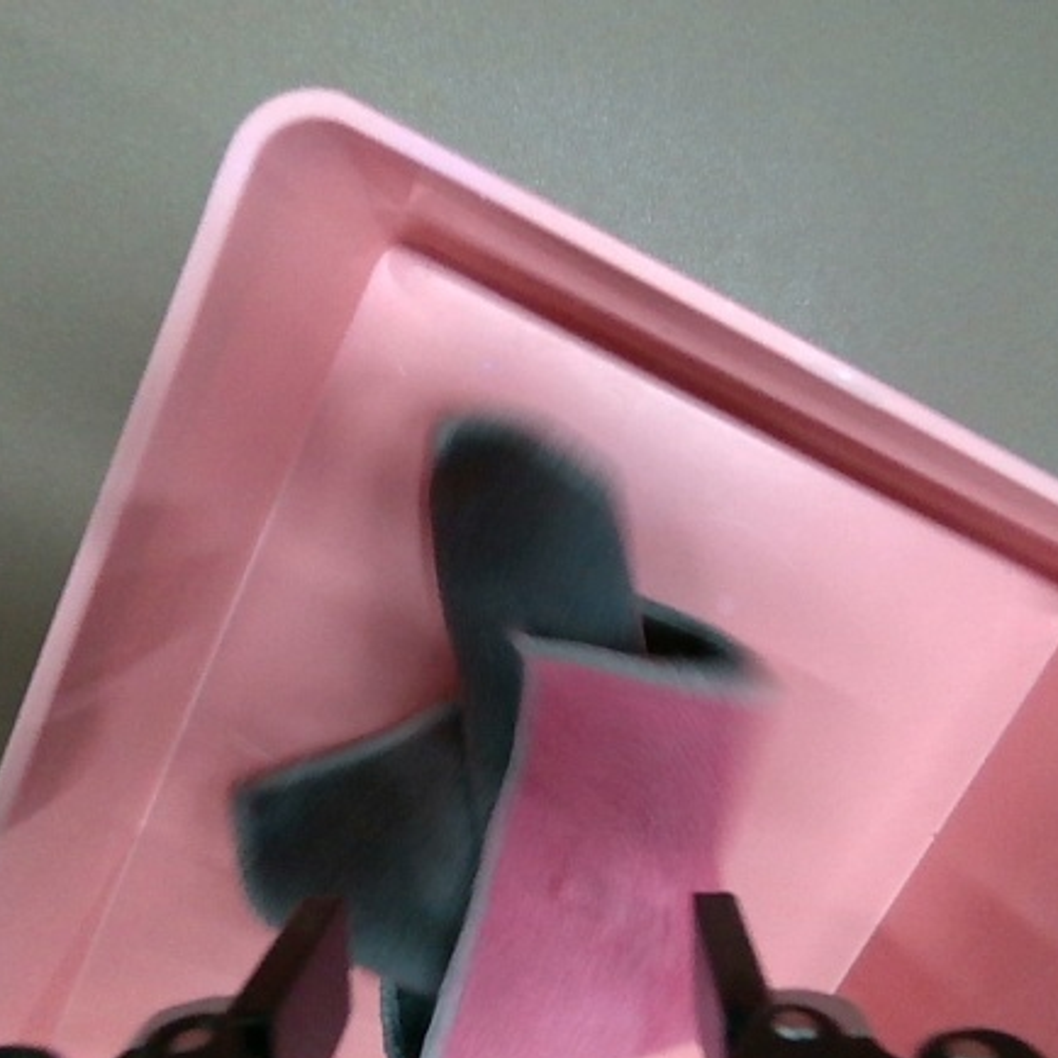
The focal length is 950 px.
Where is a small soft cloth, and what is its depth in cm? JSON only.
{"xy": [515, 842], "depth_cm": 22.9}
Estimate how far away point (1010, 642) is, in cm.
27.6
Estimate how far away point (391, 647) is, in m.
0.26
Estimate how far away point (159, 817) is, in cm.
26.9
